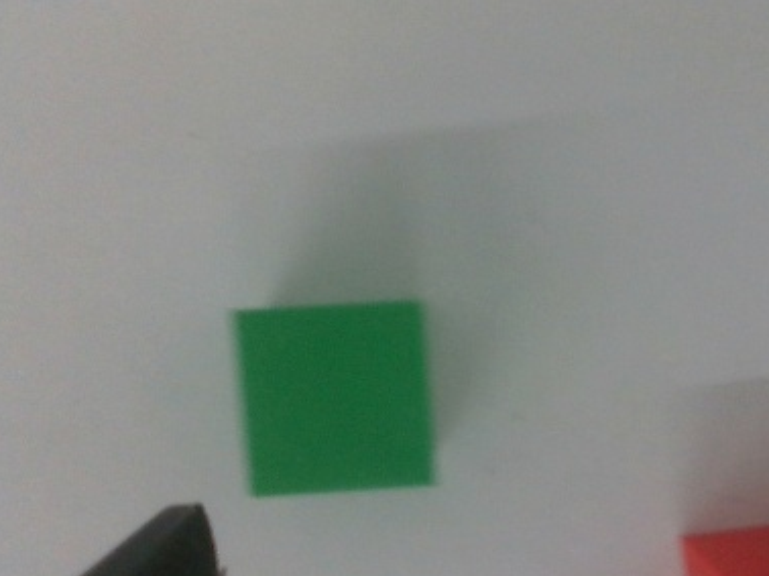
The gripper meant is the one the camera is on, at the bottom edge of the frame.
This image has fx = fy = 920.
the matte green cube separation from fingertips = 126 mm
